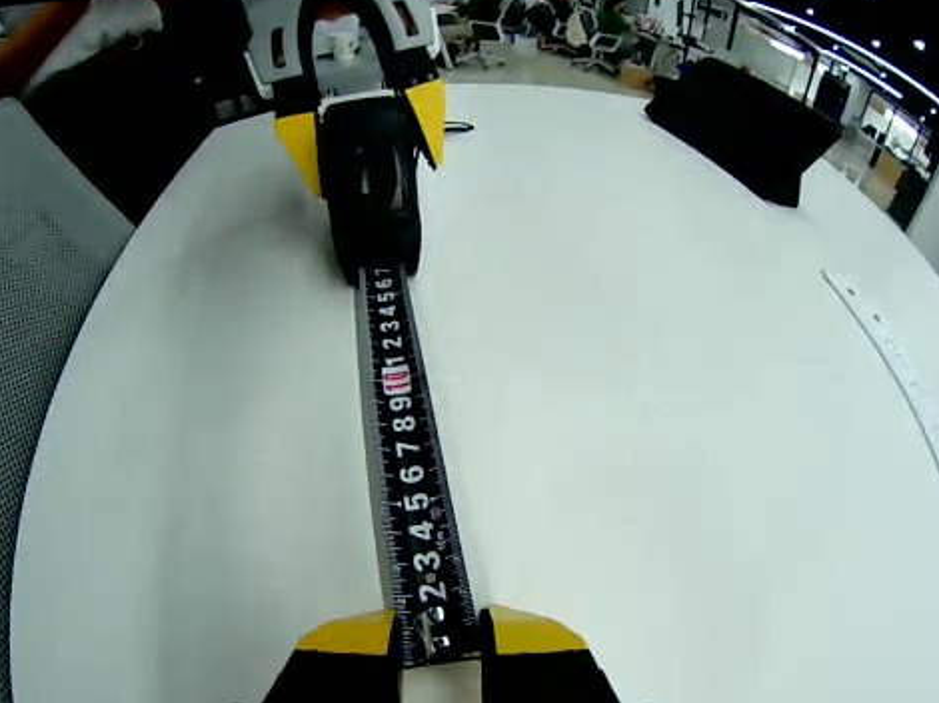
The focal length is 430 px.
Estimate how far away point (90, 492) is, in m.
0.150
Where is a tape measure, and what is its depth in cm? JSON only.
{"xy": [420, 546], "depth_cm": 12.7}
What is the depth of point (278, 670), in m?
0.115
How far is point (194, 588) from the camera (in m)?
0.129
